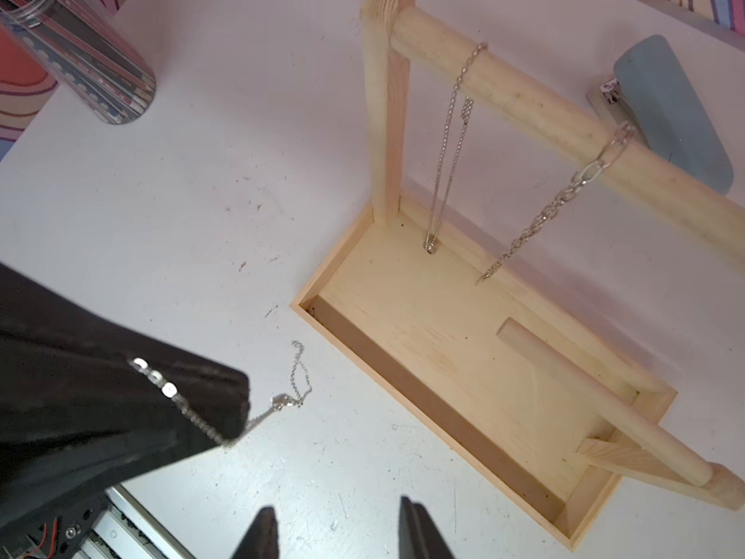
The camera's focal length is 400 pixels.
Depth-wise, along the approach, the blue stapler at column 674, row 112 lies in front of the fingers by 327 millimeters.
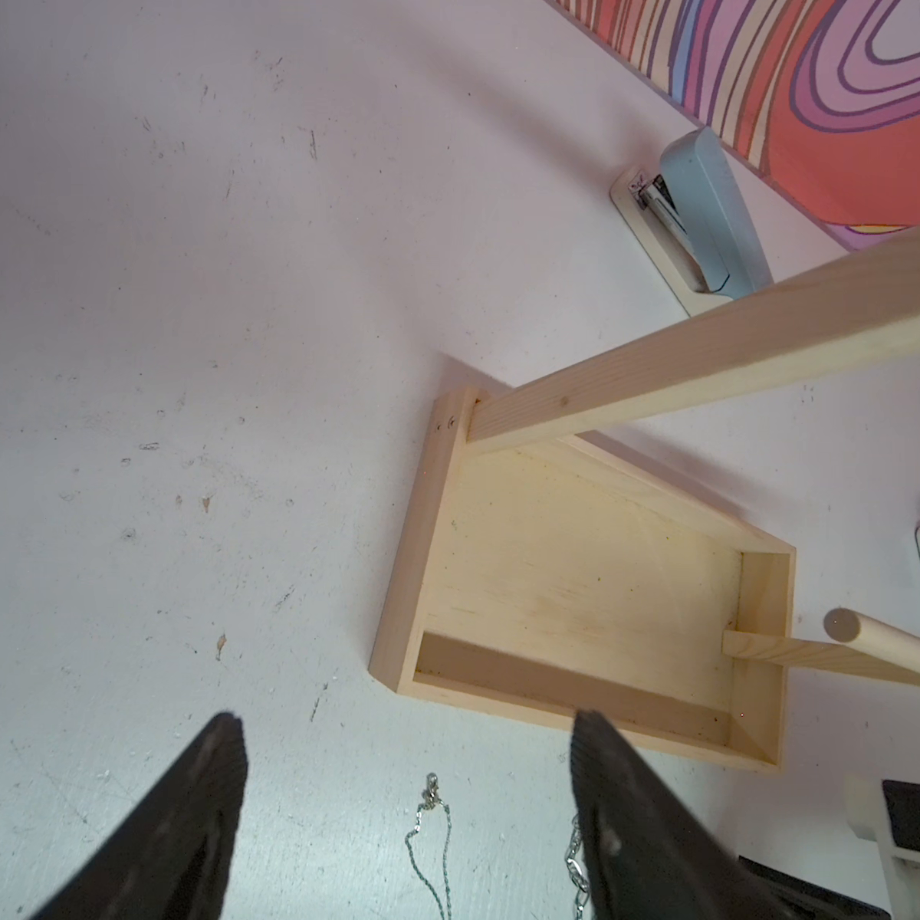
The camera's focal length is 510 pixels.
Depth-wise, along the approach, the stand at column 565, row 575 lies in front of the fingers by 202 millimeters.
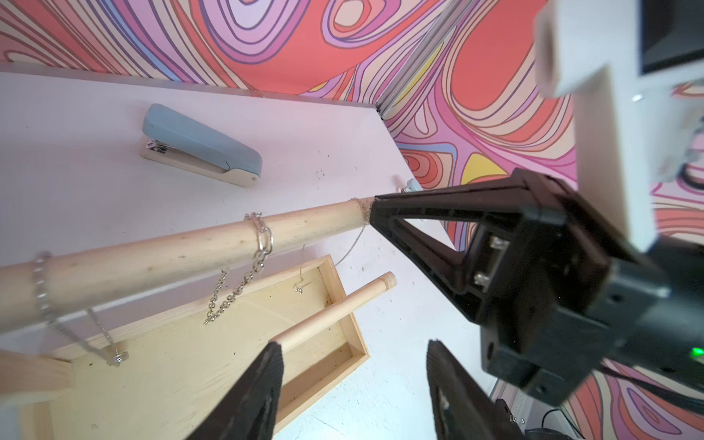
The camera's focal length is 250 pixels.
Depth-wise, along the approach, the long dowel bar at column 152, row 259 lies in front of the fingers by 10 millimeters.
